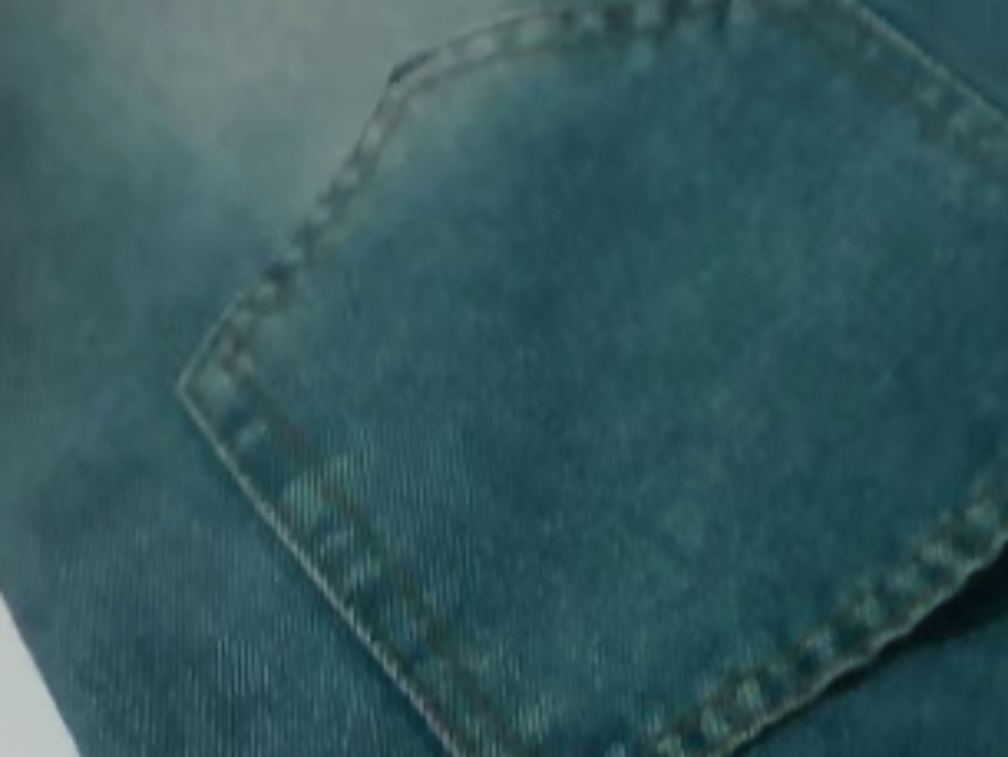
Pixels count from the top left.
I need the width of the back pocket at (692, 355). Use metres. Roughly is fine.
0.13 metres.
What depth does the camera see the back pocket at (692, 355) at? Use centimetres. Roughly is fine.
29 centimetres.
